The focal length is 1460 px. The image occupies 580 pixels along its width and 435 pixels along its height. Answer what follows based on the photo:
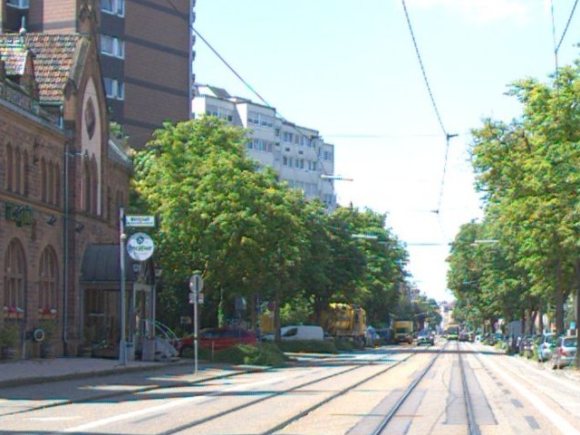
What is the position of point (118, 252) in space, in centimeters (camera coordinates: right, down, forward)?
(-654, 133, 5805)

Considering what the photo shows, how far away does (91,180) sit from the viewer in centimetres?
6051

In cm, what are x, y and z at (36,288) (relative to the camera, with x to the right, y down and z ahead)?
(-884, 243, 5332)

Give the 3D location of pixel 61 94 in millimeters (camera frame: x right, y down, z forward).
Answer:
(-8518, -4383, 57565)

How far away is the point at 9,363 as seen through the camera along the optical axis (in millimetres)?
43637

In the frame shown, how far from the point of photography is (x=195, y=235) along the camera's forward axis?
70.0m

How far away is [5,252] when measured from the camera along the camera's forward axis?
50327mm

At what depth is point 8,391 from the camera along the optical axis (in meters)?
33.2

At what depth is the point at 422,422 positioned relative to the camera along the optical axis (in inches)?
930

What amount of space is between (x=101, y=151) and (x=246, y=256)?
13.4 metres

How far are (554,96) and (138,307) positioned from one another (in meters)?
17.8

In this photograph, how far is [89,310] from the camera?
59935 millimetres

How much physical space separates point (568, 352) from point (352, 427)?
42357mm

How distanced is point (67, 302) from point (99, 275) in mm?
1571

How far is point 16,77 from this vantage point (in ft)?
181

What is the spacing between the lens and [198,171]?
227 ft
